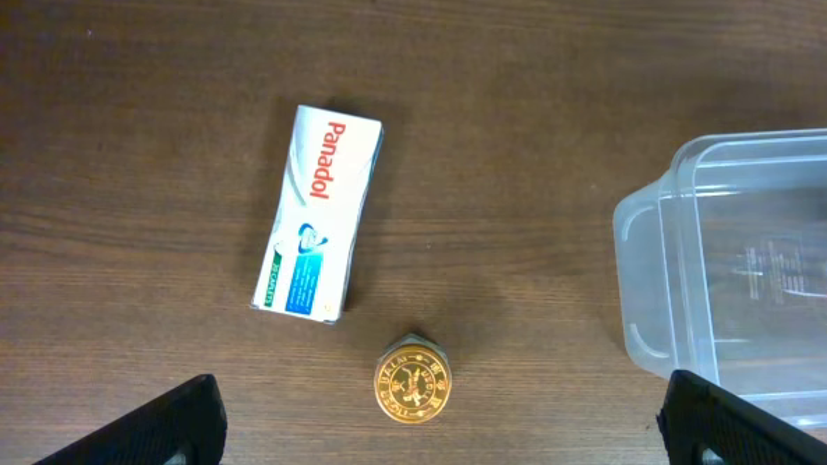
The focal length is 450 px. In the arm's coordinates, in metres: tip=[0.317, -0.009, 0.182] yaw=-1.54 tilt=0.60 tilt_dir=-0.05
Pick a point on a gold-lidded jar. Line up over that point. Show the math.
Gold-lidded jar: pixel (413, 376)
Going straight down, the gripper lands at: (429, 334)
Error right in the picture ≈ -0.009 m
Error up in the picture ≈ -0.018 m
Picture right, in the arm's axes = (cos(yaw), sin(yaw)) = (cos(-1.54), sin(-1.54)) = (0.031, -1.000)
Picture up, in the arm's axes = (-sin(yaw), cos(yaw)) = (1.000, 0.031)
Move = error right · picture right + error up · picture up = -0.009 · (0.031, -1.000) + (-0.018) · (1.000, 0.031) = (-0.018, 0.008) m
Target = tip + move = (0.317, -0.009) + (-0.018, 0.008) = (0.299, -0.001) m
Length of the move = √((-0.018)² + 0.008²) = 0.01970 m
Lined up to begin with (within 0.02 m)? 0.01970 < 0.02, so yes
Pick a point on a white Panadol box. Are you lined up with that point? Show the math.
White Panadol box: pixel (336, 138)
Going straight down, the gripper lands at: (429, 334)
Error right in the picture ≈ -0.058 m
Error up in the picture ≈ 0.114 m
Picture right, in the arm's axes = (cos(yaw), sin(yaw)) = (cos(-1.54), sin(-1.54)) = (0.031, -1.000)
Picture up, in the arm's axes = (-sin(yaw), cos(yaw)) = (1.000, 0.031)
Move = error right · picture right + error up · picture up = -0.058 · (0.031, -1.000) + 0.114 · (1.000, 0.031) = (0.112, 0.062) m
Target = tip + move = (0.317, -0.009) + (0.112, 0.062) = (0.429, 0.053) m
Length of the move = √(0.112² + 0.062²) = 0.128 m
Lined up (within 0.02 m)? 0.128 ≥ 0.02, so no
